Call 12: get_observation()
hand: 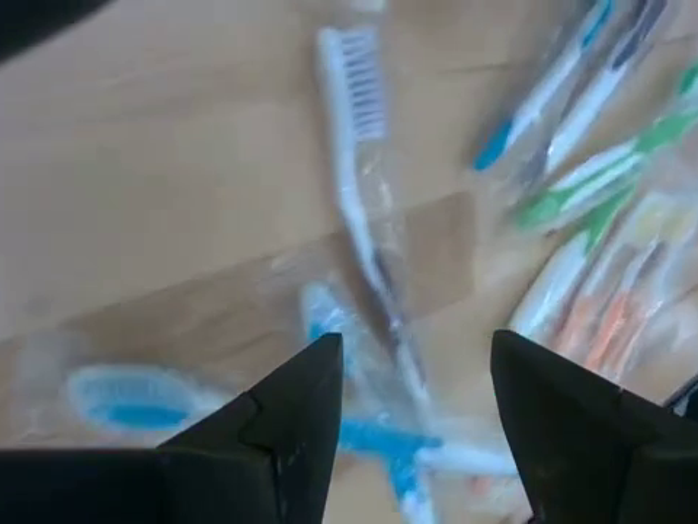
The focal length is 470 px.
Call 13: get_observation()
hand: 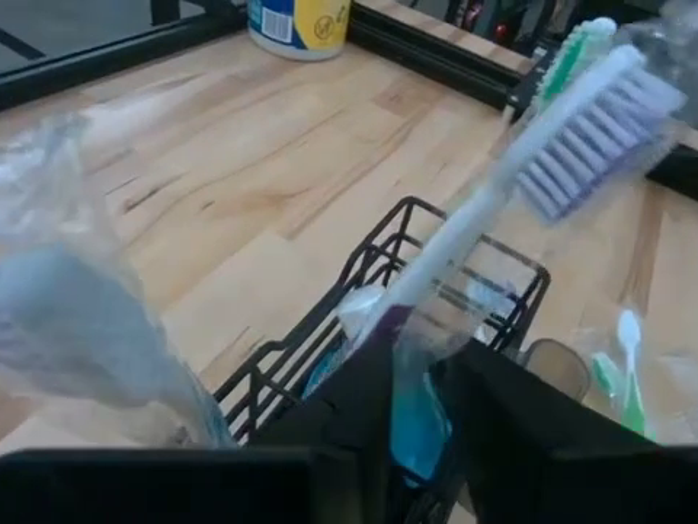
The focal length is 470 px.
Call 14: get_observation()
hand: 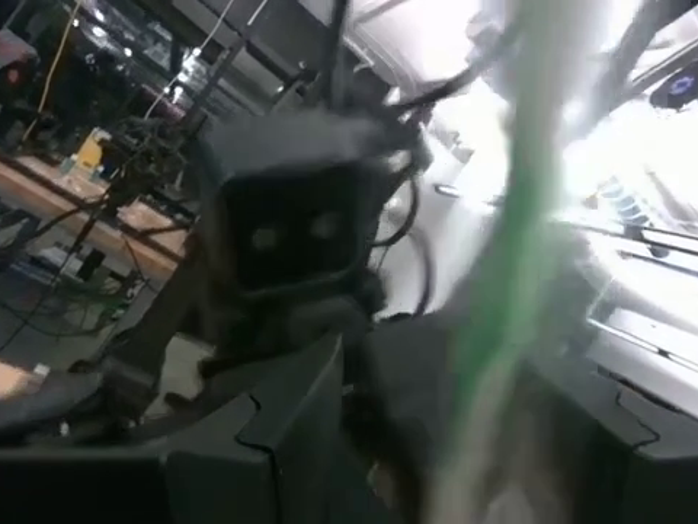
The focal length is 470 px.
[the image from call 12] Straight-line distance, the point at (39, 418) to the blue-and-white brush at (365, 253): 10 centimetres.
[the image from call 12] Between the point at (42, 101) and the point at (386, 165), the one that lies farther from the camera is the point at (386, 165).
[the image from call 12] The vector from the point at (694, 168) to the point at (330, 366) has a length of 29 centimetres.
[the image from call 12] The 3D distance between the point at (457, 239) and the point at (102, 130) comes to 12 centimetres.
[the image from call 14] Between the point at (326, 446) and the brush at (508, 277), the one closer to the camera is the brush at (508, 277).
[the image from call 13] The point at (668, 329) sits 33 centimetres from the camera.
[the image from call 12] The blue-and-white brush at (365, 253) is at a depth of 16 centimetres.
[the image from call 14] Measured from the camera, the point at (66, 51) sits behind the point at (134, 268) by 221 centimetres.
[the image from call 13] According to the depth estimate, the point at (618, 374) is 29 centimetres from the camera.
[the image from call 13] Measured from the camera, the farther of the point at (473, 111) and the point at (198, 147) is the point at (473, 111).
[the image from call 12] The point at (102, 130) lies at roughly 11 centimetres from the camera.
